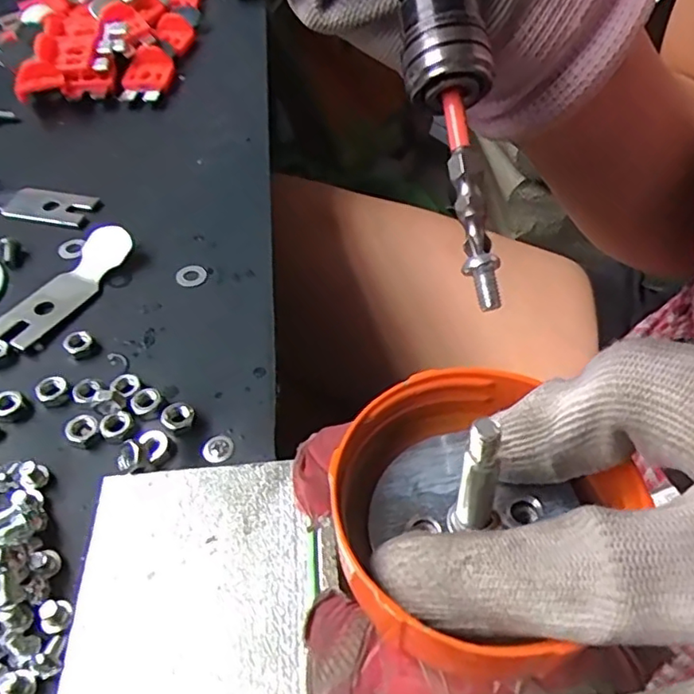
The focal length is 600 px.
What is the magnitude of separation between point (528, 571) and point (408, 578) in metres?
0.023

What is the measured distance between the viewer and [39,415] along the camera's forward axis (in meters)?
0.196

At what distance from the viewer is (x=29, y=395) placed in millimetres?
200

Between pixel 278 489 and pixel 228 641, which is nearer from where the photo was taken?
pixel 228 641

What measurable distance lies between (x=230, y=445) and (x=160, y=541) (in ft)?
0.121

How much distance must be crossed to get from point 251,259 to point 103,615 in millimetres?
144

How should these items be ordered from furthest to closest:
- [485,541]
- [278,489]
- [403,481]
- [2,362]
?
[2,362] → [278,489] → [403,481] → [485,541]

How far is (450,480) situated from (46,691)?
0.109 metres

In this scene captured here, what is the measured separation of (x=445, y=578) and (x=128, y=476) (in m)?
0.109

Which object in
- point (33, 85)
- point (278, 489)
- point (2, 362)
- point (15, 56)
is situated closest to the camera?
point (278, 489)

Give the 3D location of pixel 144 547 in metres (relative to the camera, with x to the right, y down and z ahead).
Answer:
(-0.056, 0.055, 0.164)

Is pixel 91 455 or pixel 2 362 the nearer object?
pixel 91 455

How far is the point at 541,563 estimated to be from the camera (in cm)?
10.1

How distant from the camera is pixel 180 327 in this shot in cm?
22.4

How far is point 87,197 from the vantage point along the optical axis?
272 mm

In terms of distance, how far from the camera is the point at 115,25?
357 millimetres

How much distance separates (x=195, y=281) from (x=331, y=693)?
163mm

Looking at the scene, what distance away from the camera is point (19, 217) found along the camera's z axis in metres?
0.266

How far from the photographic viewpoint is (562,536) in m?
0.103

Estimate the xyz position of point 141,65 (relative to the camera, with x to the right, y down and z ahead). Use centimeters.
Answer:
(-11.9, -16.3, 34.7)

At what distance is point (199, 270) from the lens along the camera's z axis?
0.242m

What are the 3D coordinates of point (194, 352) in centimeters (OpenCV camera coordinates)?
(-5.5, 0.2, 21.5)

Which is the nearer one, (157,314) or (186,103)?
(157,314)
